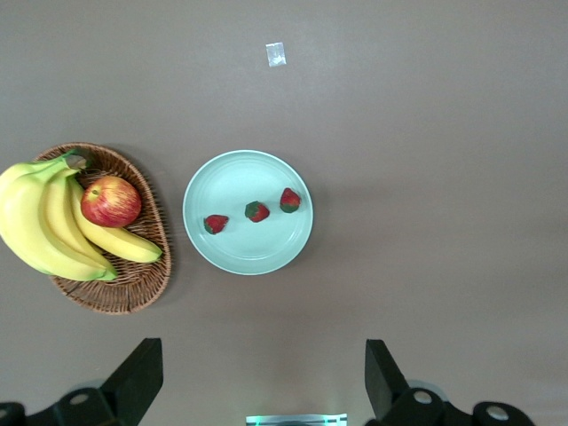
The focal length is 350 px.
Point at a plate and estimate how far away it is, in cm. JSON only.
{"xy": [240, 178], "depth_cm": 53.1}
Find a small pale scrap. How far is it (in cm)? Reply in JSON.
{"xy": [276, 55], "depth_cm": 48.6}
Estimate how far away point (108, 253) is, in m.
0.559
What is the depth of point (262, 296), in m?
0.589
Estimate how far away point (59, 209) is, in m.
0.471
